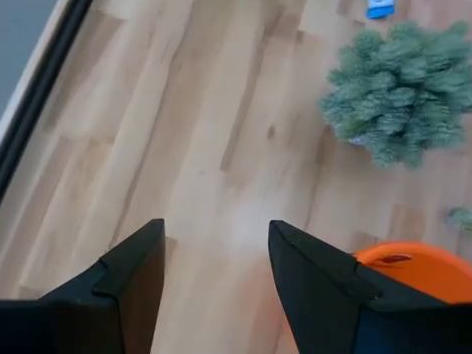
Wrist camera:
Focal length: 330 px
(1) Give me the range from the camera to the orange plastic bucket seen at (416, 263). I need it in centimeters.
Solution: approximately 27.9 cm
(2) In this wrist-cam shot, is the orange plastic bucket seen at (416, 263) on the left or the right side of the fingers?
Solution: right
(3) Up or down from the gripper's aim in the wrist cam: how far to the orange plastic bucket seen at (416, 263) (centimeters)?
Solution: 11.0 cm down
